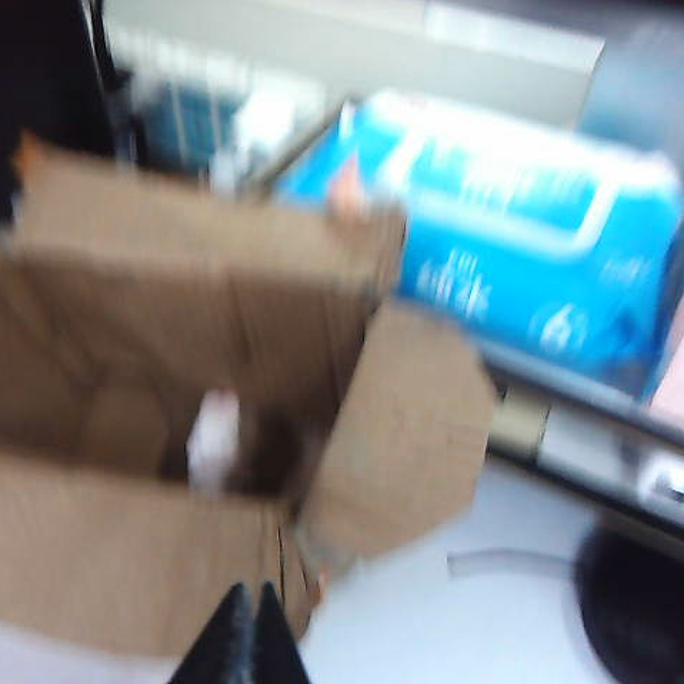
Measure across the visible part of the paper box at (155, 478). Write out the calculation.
True size ≈ 20.1 cm
Edges: (114, 652), (223, 202)
Size in pixels = √((223 − 114)² + (652 − 202)²) = 463 px
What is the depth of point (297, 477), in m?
0.386
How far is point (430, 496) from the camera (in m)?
0.240
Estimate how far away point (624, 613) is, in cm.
34.0
